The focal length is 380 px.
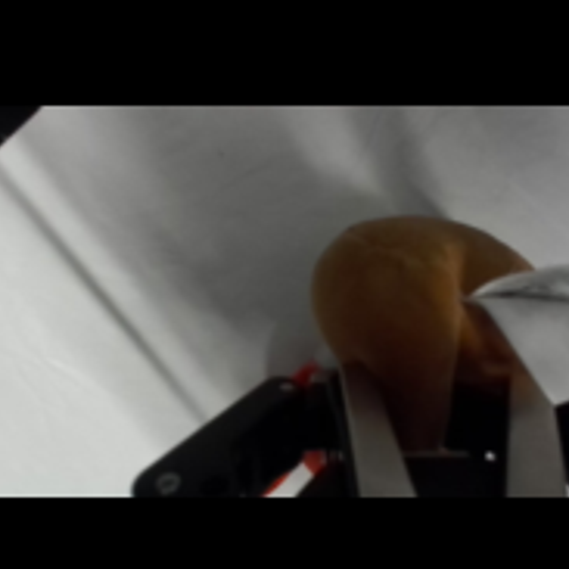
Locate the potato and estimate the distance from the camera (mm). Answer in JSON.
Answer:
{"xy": [405, 315], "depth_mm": 111}

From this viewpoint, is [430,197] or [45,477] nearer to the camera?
[430,197]

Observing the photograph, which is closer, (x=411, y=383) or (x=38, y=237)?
(x=411, y=383)

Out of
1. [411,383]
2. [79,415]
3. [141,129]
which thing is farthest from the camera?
[79,415]

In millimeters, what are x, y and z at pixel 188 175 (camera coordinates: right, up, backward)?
(-44, 49, -174)

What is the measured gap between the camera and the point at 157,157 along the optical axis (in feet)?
0.566

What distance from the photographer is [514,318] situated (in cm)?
11.0

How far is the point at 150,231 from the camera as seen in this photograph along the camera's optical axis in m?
0.179

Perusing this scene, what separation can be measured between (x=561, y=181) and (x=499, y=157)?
1.20 inches

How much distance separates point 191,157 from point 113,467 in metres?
0.170

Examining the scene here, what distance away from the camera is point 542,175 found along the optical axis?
0.554 ft

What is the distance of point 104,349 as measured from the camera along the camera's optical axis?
19.0 cm

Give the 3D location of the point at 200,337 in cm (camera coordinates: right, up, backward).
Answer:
(-4.2, -2.7, -18.8)

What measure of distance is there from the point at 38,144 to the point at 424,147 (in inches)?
6.75

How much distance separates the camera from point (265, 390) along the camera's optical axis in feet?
0.361

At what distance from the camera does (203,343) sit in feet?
0.618

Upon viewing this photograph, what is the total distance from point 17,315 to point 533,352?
0.723 ft

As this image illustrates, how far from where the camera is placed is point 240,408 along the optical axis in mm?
102
